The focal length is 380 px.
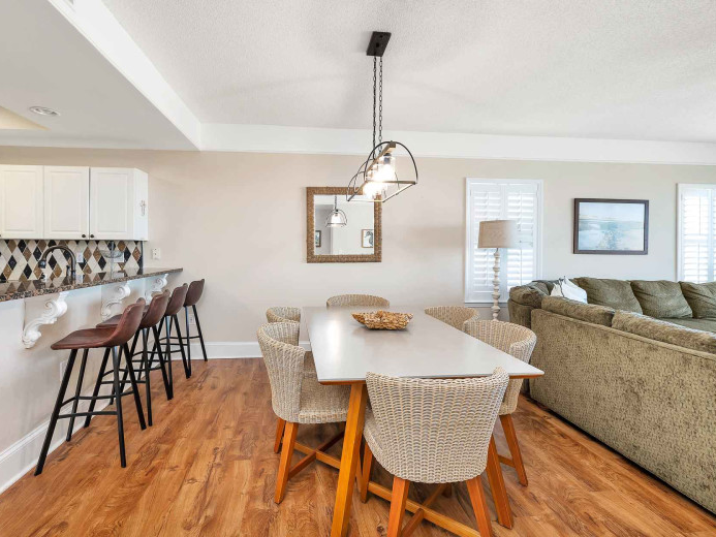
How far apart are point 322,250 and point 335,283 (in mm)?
405

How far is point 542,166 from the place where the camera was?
15.2ft

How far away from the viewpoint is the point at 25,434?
2.00 metres

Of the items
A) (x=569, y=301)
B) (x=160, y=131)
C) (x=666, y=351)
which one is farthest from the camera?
(x=160, y=131)

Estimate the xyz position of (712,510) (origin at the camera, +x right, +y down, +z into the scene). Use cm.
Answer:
(160, 110, 178)

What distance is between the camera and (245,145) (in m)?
4.10

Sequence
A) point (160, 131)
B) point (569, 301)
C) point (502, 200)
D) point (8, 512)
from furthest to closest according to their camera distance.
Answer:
point (502, 200) → point (160, 131) → point (569, 301) → point (8, 512)

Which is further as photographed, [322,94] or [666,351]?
[322,94]

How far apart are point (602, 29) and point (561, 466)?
8.69 ft

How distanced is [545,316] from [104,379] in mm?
3537

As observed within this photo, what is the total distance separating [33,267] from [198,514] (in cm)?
348

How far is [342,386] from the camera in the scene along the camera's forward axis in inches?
73.1

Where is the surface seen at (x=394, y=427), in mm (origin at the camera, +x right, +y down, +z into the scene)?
(123, 553, 1321)

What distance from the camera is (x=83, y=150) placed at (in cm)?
386

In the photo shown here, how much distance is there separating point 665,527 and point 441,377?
4.21 ft

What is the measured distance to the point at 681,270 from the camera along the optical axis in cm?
483

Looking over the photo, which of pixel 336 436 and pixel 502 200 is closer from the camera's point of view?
pixel 336 436

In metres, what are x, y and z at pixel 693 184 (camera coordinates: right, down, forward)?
(4.13, -1.04, 4.85)

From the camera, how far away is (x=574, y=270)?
471cm

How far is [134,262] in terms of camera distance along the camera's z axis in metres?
3.97

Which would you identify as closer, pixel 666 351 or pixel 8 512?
pixel 8 512

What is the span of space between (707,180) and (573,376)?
160 inches

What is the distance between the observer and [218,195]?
410 cm
